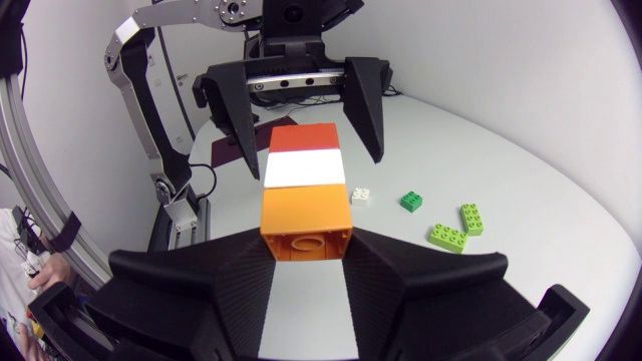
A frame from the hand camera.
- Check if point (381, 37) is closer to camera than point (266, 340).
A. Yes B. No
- B. No
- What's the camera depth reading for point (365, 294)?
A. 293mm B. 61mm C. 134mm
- B. 61mm
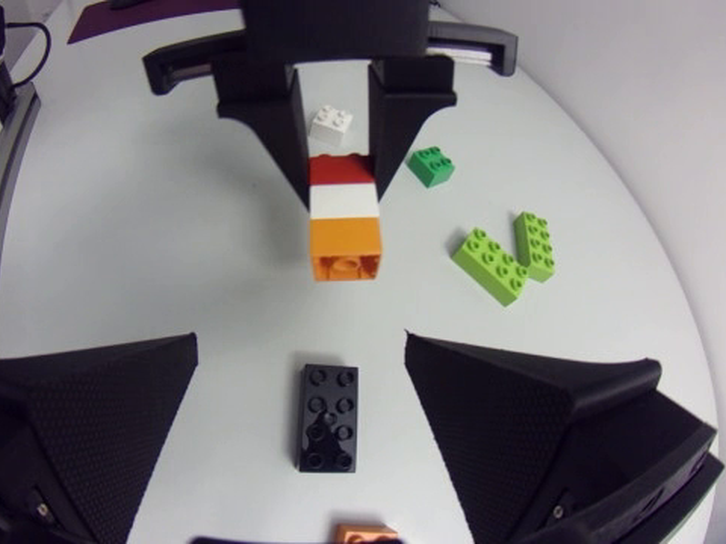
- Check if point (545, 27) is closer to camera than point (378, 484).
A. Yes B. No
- B. No
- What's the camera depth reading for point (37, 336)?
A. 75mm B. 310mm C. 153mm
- C. 153mm
